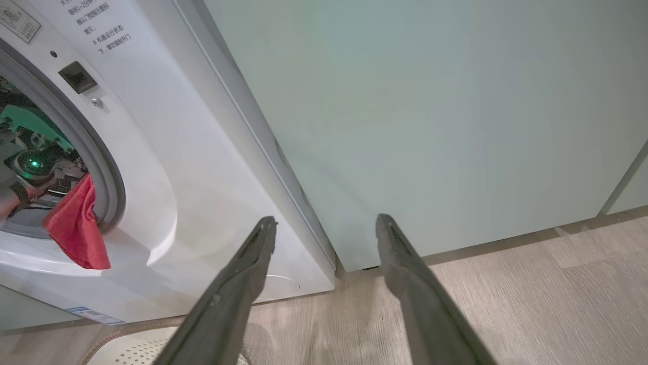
Estimate how far from the lens the point at (309, 169) is. Give it in cm. About 27.4 cm from the camera.
From the grey gasket at (109, 173), how far is the pale green cabinet at (430, 127), in cm? Approximately 35.7 cm.
What's the as-the-crow-flies distance from the point at (215, 188) to the washing machine at (202, 178), in cm? About 1.8 cm.
Give me the direct distance from the point at (411, 128) to the point at (421, 70). Give it in cm. Around 5.6 cm.
is the grey gasket at (109, 173) behind the point at (421, 70) depth-wise
(Y/N) Y
From where this photo was taken, how far away is the washing machine at (202, 178), in cm? Roughly 26.6 cm.
